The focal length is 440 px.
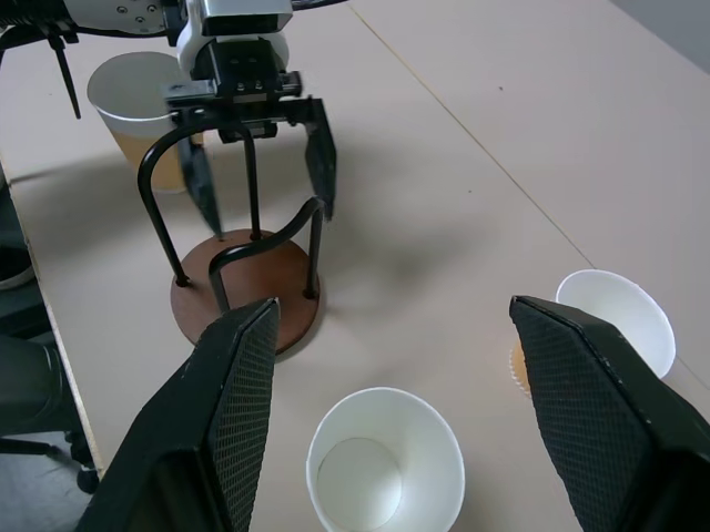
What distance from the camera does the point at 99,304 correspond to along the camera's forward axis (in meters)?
0.304

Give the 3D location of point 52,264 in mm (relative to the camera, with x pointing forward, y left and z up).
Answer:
(316, 217, 2)

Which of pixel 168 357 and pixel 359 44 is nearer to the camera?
pixel 168 357

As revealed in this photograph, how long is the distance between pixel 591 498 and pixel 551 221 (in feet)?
1.218

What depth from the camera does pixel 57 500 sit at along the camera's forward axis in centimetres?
87.7

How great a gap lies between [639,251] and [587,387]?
0.396 meters

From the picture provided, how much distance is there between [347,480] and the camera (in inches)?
10.56

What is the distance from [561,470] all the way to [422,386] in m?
0.232

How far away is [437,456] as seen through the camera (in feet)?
0.754

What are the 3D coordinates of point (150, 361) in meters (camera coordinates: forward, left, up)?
(0.290, 0.133, -0.063)

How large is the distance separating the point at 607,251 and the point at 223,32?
13.98 inches

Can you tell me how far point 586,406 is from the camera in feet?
0.235

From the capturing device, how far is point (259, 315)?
88mm

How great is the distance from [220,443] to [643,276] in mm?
422

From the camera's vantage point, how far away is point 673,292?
0.378m

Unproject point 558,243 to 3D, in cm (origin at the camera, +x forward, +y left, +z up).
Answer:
(38.8, -18.4, 2.2)

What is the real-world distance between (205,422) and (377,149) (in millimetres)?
383

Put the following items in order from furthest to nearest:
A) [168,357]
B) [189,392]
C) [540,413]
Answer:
1. [168,357]
2. [540,413]
3. [189,392]

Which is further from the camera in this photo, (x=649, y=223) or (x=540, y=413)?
(x=649, y=223)

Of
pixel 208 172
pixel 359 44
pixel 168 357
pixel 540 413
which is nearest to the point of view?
pixel 540 413

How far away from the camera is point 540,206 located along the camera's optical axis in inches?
16.09

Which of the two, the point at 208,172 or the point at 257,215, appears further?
the point at 257,215

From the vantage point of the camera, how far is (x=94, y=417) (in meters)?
0.269
